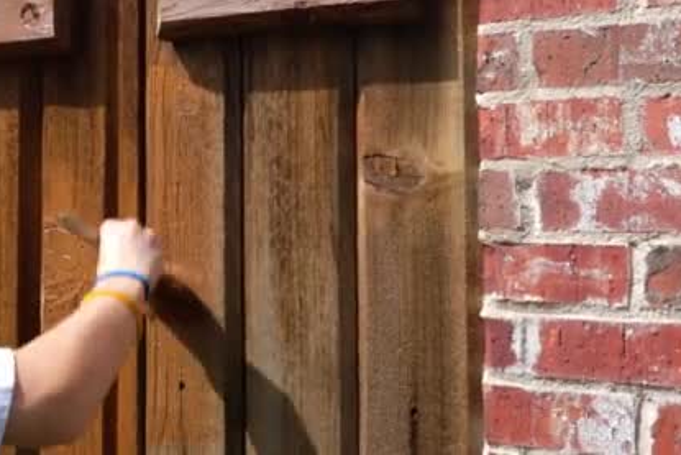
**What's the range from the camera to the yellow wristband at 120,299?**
around 1.74 meters

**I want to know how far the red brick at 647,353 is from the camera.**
around 1.58 meters

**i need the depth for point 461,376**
around 1.78 meters

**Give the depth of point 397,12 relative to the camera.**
around 1.80 meters

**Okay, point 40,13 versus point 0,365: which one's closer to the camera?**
point 0,365

